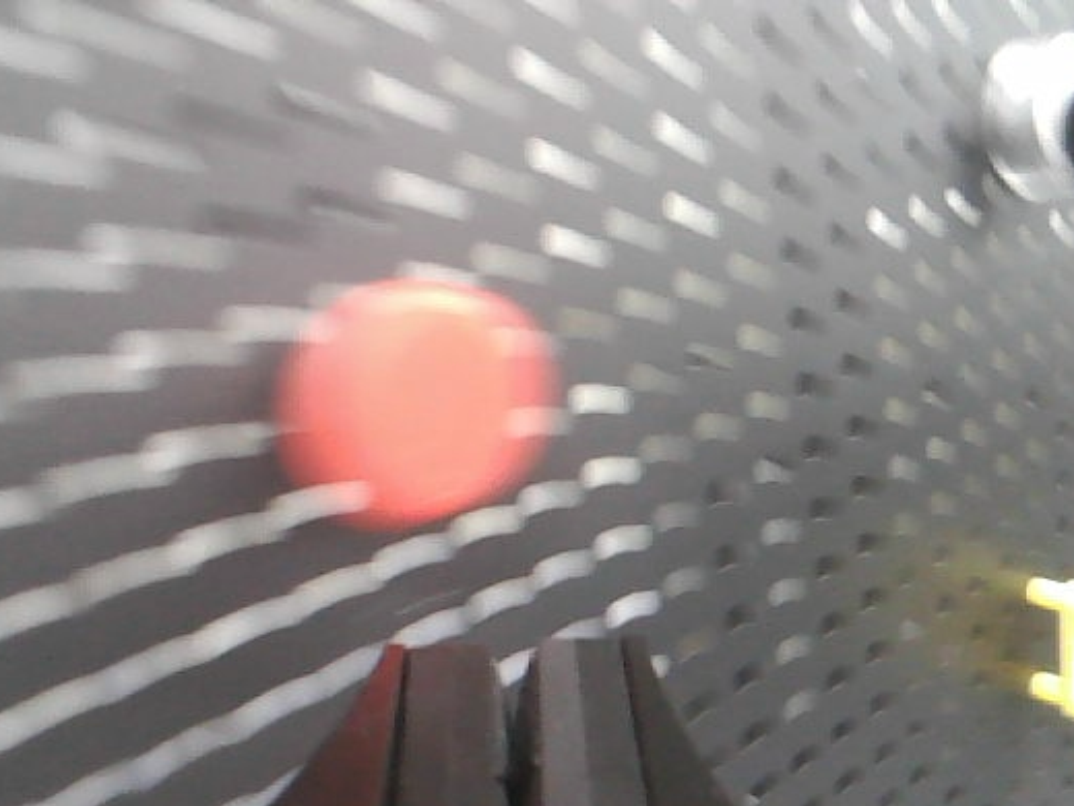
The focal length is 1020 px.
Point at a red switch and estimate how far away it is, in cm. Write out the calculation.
Location: (418, 387)
Opposite edges: (416, 282), (416, 523)
Size in the image = 523 - 282 = 241 px
Physical size ≈ 3.9 cm
Depth = focal length × physical size / size in the image = 1020 × 3.9 / 241 = 16.5 cm
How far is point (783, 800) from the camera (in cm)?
25.6
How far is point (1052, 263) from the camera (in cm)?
29.9
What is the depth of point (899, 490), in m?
0.27
